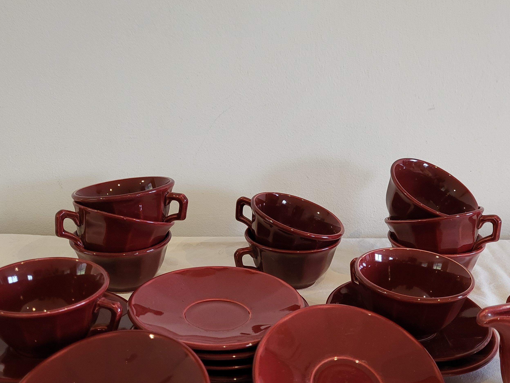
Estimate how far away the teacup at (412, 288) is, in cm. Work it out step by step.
Opposite edges: (352, 259), (452, 320)
Physical span ≈ 10.3 cm
Span in the image = √((452 − 352)² + (320 − 259)²) = 117 px
Focal length ≈ 610 px
Depth = focal length × physical span / span in the image = 610 × 10.3 / 117 = 53.7 cm
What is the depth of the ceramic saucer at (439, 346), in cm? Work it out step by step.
Opposite edges: (328, 303), (481, 326)
Physical span ≈ 13.9 cm
Span in the image = √((481 − 328)² + (326 − 303)²) = 155 px
Depth = focal length × physical span / span in the image = 610 × 13.9 / 155 = 54.7 cm
